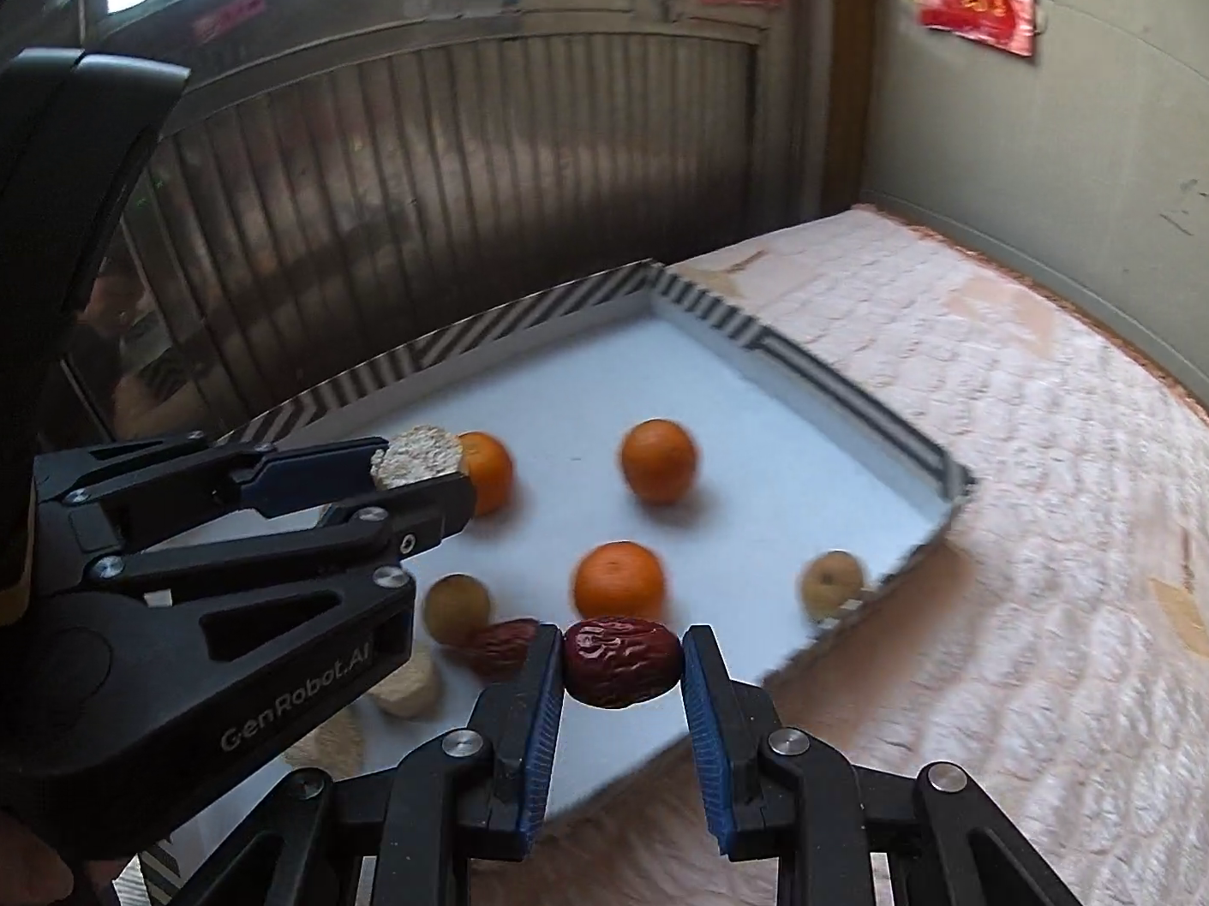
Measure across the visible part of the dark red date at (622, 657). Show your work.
Actual size ~ 2.0 cm
Edge pixels: (622, 616), (622, 706)
Size in pixels = 706 - 616 = 90 px
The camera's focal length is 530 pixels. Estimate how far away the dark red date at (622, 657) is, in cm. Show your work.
Distance = focal length * actual size / size in pixels = 530 * 2.0 / 90 = 11.8 cm
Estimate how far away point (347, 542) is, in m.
0.098
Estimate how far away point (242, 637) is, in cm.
6.6
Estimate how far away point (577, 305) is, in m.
0.282
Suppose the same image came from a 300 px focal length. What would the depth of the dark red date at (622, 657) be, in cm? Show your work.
Distance = focal length * actual size / size in pixels = 300 * 2.0 / 90 = 6.7 cm
